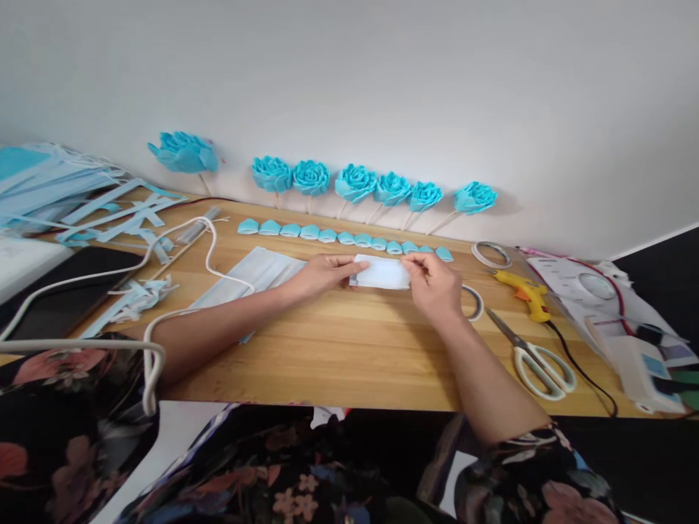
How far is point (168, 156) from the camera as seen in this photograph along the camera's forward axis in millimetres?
304

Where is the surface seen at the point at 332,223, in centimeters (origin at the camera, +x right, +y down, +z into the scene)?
(-3.4, -10.4, 46.1)

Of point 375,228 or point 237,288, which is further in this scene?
point 375,228

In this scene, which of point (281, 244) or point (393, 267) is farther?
point (281, 244)

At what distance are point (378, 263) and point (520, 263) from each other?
38.2cm

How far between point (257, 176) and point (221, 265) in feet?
0.601

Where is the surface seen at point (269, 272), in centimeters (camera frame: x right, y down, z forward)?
(-12.0, 2.2, 35.2)

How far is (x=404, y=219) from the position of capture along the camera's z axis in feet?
1.519

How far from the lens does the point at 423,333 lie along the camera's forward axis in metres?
0.335

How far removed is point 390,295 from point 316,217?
25.1 cm

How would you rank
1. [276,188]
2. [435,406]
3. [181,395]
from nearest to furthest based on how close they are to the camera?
1. [181,395]
2. [435,406]
3. [276,188]

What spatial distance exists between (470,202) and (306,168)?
0.270m

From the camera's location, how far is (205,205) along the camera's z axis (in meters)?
0.407

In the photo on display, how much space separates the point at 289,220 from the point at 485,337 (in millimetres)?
433

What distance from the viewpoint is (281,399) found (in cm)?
25.2

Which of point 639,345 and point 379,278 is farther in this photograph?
point 639,345

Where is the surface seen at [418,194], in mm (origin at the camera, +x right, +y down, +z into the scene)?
(113, -146, 368)

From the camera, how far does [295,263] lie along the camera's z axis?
0.372 meters

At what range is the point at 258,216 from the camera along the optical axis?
1.380 ft

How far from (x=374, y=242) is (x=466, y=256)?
0.687ft

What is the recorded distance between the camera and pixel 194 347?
241 mm

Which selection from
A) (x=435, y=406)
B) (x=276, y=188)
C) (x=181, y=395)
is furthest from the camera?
(x=276, y=188)

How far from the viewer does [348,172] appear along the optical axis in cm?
34.1
